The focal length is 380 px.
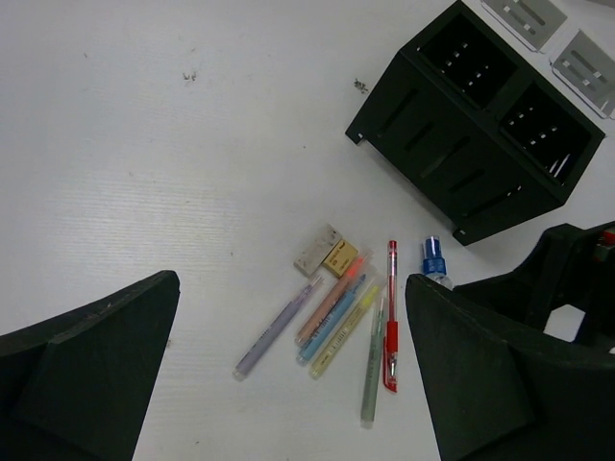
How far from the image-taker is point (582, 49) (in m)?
0.383

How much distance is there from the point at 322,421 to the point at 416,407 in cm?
9.3

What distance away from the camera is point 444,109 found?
31.4 centimetres

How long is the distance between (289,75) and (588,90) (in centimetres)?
30.2

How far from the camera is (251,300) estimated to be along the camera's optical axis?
1.133 ft

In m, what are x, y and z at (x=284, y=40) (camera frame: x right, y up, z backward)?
(-0.022, 0.233, -0.443)

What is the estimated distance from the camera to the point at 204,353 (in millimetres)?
323

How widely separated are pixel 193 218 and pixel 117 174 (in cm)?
8.2

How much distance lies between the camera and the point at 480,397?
0.086 meters

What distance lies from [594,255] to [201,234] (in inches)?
11.69

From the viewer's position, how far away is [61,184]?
335 mm

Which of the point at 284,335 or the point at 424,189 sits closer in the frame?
the point at 284,335

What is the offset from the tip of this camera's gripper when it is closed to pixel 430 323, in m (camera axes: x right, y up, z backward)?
(0.046, -0.011, 0.030)

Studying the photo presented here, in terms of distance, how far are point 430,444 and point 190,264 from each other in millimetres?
278

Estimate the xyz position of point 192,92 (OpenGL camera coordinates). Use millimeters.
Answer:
(-117, 152, -394)

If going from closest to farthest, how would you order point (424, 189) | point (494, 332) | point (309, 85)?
point (494, 332)
point (424, 189)
point (309, 85)

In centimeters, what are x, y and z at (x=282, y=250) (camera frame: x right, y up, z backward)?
(-2.1, -1.3, -36.7)

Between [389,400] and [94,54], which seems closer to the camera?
[389,400]

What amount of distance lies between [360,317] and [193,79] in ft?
0.993

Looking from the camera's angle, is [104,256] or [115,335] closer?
[115,335]

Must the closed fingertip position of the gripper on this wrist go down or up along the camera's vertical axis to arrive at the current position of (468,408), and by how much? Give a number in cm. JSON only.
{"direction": "down", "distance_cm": 2.6}

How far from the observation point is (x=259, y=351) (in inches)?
12.99

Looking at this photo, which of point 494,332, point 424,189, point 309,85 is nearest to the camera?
point 494,332

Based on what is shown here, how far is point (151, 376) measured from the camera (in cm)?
12.4

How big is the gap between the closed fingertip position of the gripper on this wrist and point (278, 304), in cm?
20.7

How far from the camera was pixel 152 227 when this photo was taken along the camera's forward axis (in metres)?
0.343

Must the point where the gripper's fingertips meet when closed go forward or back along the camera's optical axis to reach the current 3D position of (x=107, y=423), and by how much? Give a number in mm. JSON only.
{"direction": "back", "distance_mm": 52}
